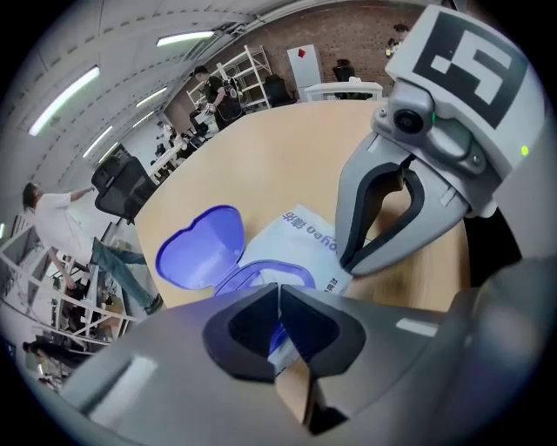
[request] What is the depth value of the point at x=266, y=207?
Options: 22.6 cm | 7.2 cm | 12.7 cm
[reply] 22.6 cm
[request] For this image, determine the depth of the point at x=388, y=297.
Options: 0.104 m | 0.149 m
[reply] 0.104 m
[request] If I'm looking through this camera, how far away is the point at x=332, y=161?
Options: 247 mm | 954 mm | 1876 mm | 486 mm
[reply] 247 mm
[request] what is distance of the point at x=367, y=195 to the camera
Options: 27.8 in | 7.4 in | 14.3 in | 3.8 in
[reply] 3.8 in
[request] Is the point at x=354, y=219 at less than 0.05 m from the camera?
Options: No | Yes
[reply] No
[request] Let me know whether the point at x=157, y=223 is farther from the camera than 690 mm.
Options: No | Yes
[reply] No
